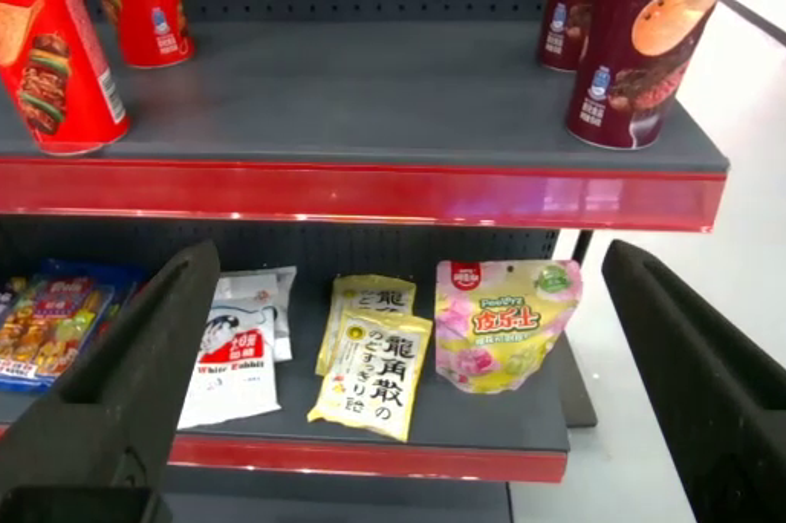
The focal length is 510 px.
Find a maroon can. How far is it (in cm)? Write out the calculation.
Location: (633, 69)
Endpoints: (584, 56), (681, 79)
Size in pixels = sqrt((681 - 584)^2 + (79 - 56)^2) = 100 px
Physical size: about 6.0 cm
Distance = focal length * physical size / size in pixels = 510 * 6.0 / 100 = 30.6 cm
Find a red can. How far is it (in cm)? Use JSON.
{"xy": [43, 69], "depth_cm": 30.6}
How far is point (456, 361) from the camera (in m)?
0.67
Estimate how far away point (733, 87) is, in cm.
230.7
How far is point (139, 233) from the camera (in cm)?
81.2
